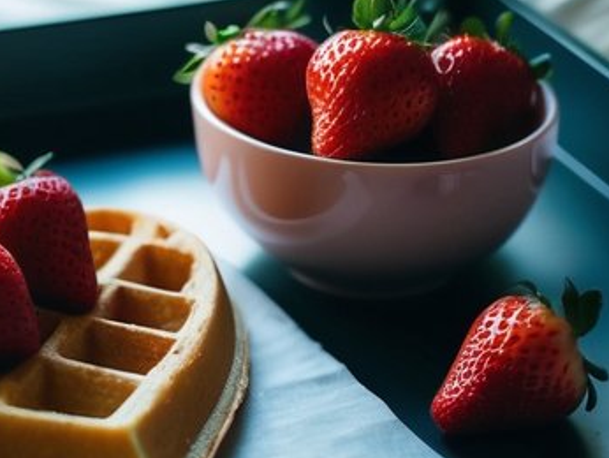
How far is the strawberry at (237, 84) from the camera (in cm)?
107.0
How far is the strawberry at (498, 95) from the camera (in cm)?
105.7
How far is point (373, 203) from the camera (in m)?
1.04
